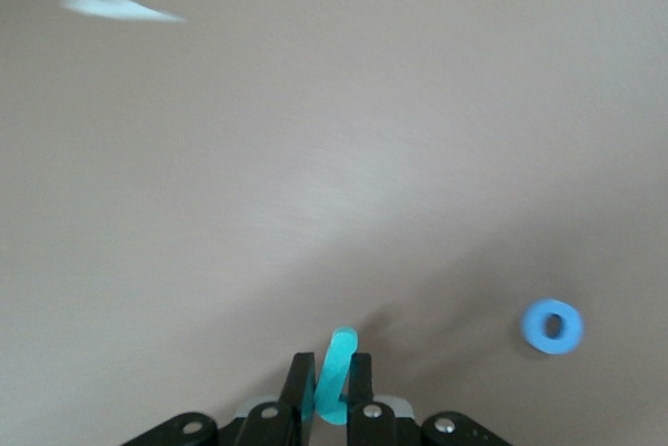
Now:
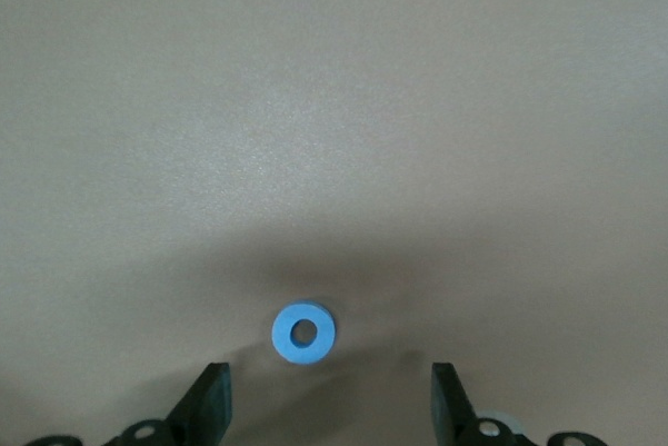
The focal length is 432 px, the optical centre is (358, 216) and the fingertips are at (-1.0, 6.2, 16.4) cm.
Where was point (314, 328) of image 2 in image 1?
[560, 321]
